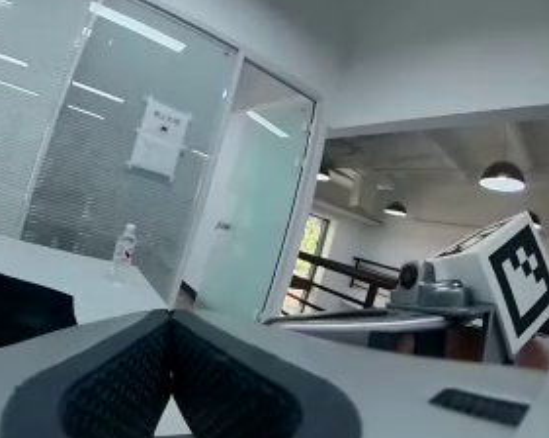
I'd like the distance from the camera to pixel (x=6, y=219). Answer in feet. The depth is 3.9ft.
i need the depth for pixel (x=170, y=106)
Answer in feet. Somewhere near 5.7ft.
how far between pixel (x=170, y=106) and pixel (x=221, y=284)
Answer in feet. Straight line: 5.2ft.
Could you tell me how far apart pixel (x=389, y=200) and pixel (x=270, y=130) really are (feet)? Around 11.0ft, point to point.
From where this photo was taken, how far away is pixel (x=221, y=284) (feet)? The depth is 8.5ft.
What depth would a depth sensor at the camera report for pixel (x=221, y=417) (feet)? I'd say 0.3ft.
